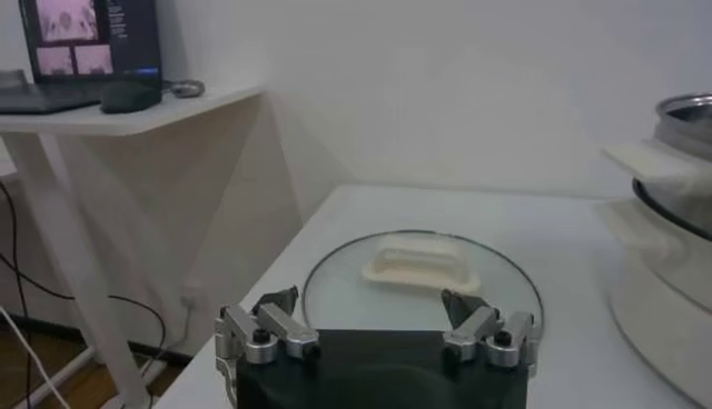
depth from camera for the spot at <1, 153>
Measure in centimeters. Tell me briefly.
The depth at the spot at <1, 153> is 101.4 cm.

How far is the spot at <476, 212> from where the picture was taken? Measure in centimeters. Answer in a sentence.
Seen from the camera, the spot at <476, 212> lies at a depth of 62.6 cm.

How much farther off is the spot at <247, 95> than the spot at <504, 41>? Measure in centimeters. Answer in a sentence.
The additional distance from the camera to the spot at <247, 95>, beyond the spot at <504, 41>, is 10.7 cm.

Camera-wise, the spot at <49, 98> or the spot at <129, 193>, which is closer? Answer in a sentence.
Of the two, the spot at <49, 98> and the spot at <129, 193>, the one nearest the camera is the spot at <49, 98>.

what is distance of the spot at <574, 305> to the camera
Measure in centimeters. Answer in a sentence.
The distance from the camera to the spot at <574, 305> is 41.1 cm.

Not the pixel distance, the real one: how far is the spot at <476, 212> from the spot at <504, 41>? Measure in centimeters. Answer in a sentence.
From the spot at <476, 212> to the spot at <504, 41> it is 28.5 cm.

